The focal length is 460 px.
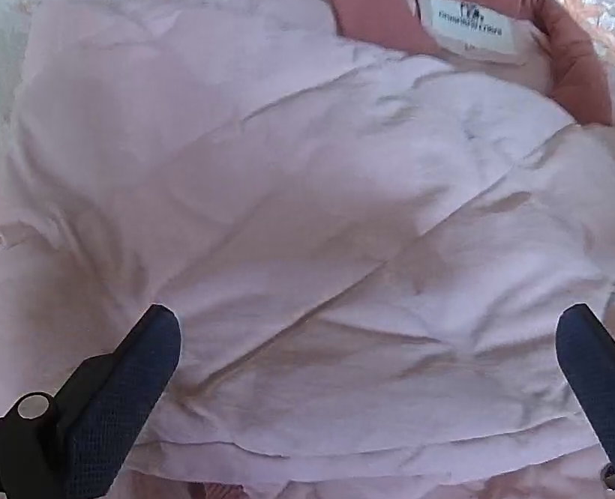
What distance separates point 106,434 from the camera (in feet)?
0.253

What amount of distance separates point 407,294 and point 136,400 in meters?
0.086

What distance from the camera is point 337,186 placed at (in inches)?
6.00

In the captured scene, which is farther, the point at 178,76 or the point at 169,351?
the point at 178,76

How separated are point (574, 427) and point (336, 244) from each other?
4.15 inches

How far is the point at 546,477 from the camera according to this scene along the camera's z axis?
6.44 inches

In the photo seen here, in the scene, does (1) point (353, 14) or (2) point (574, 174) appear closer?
(2) point (574, 174)

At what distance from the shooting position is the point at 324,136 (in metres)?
0.160

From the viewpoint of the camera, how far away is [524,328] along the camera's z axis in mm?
140

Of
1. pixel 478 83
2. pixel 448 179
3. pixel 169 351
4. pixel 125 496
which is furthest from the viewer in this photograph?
pixel 478 83

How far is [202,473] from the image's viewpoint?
12.3cm

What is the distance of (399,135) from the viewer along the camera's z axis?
0.164 metres

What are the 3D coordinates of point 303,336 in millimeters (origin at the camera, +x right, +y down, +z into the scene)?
(-1, 25, 132)

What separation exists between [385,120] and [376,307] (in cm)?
7.3

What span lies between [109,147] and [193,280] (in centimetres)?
5.7

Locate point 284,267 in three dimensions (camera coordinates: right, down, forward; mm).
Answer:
(-7, 5, 140)

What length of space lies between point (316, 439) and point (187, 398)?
0.037 meters

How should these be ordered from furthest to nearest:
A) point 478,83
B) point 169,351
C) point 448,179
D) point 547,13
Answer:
1. point 547,13
2. point 478,83
3. point 448,179
4. point 169,351

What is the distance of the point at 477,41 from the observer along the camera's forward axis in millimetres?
296

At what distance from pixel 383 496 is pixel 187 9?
0.681 ft

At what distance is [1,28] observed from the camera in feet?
0.751

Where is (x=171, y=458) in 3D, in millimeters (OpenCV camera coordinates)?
(-41, 61, 121)

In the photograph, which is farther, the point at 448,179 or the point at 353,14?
the point at 353,14
